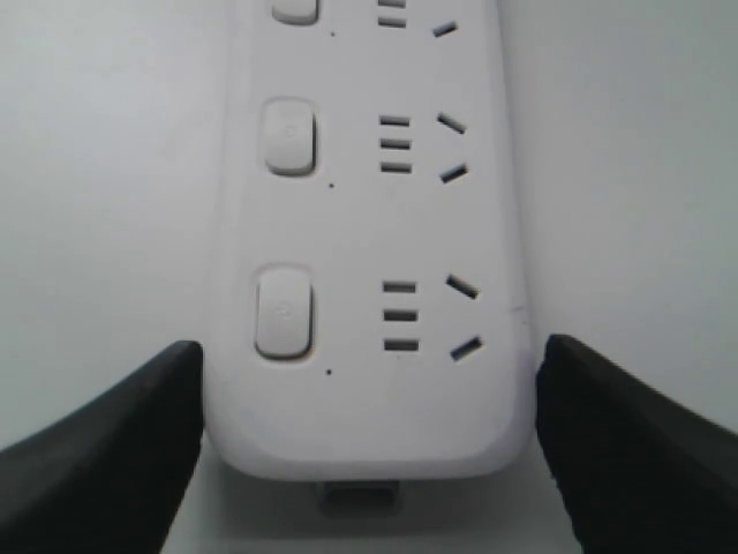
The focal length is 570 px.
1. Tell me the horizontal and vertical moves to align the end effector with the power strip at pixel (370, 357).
left 0.1 cm and up 1.0 cm
